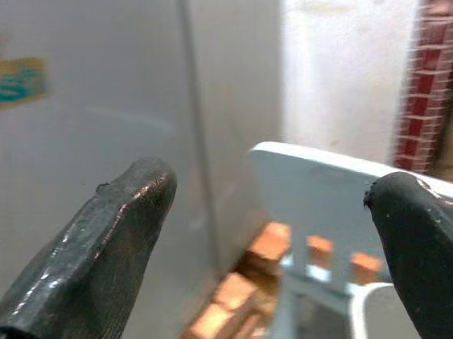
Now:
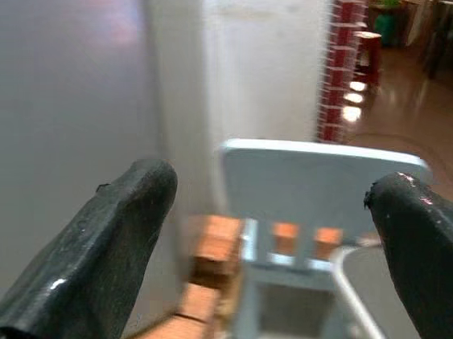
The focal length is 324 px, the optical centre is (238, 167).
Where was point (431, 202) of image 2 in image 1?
on the gripper
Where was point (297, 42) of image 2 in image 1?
[381, 39]
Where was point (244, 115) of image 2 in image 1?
[318, 116]
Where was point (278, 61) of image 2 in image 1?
[359, 60]
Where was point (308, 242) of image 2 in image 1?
[344, 263]
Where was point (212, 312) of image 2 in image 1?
[245, 306]
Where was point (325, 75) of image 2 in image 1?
[411, 78]
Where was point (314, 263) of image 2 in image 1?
[350, 287]
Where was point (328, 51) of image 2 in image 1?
[417, 49]
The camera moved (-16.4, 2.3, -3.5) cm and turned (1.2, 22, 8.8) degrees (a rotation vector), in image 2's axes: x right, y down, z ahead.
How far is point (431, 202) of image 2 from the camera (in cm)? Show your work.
In image 1: it moves with the camera, so can't triangulate
Estimated depth ≈ 7.6 cm
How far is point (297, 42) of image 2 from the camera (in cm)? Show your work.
In image 1: (381, 39)
Lens distortion: small
With the camera's turn undone = (381, 39) rotated by (-1.2, -22, -8.8) degrees = (230, 46)
Parallax in x = 230 − 297 = -67 px
Pixels from centre = 230 − 238 = -8 px
Depth = (focal length × move right − pixels from centre × move ahead) ÷ parallax = (324 × (-16.4) − (-8) × (-3.5)) ÷ (-67) = (-5313.6 − 28) ÷ (-67) = -5341.6 ÷ (-67) = 79.7 cm
